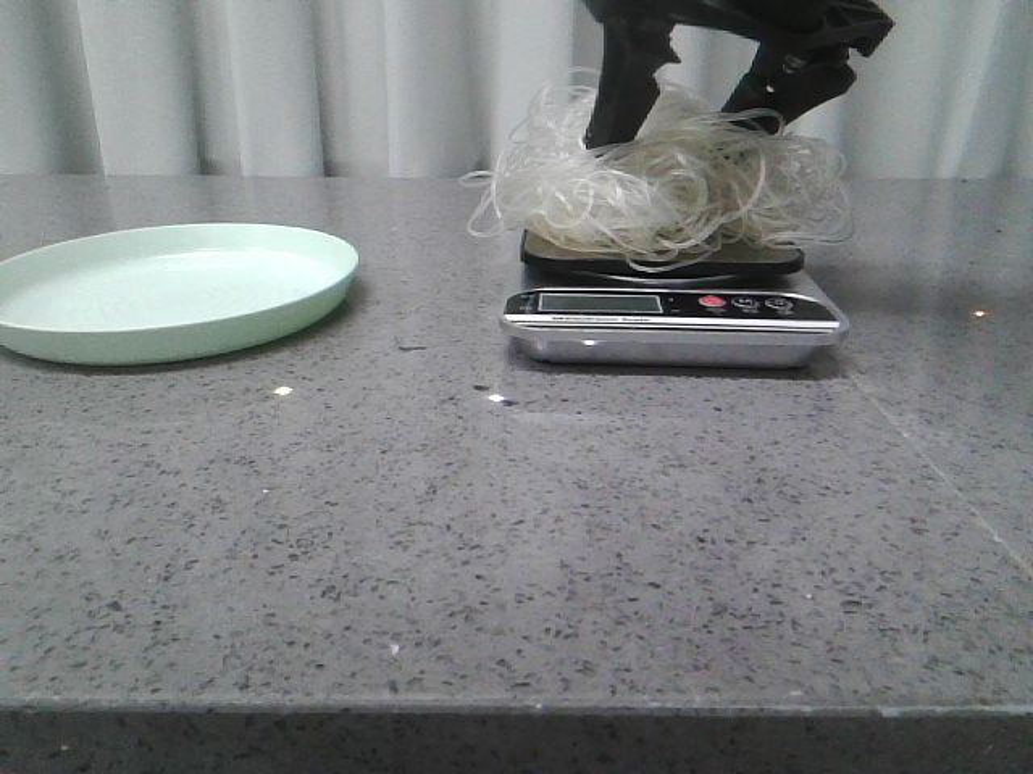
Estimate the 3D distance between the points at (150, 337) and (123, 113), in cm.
52.2
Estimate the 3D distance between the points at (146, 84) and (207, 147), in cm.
9.1
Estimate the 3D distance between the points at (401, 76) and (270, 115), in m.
0.129
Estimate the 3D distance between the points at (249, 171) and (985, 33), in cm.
68.8
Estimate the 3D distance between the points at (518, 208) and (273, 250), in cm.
18.1
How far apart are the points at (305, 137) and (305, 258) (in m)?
0.340
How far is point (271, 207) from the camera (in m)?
0.777
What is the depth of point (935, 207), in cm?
76.9
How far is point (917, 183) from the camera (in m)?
0.802
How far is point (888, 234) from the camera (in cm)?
83.9
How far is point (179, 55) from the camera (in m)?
0.754
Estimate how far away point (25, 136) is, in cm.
76.6
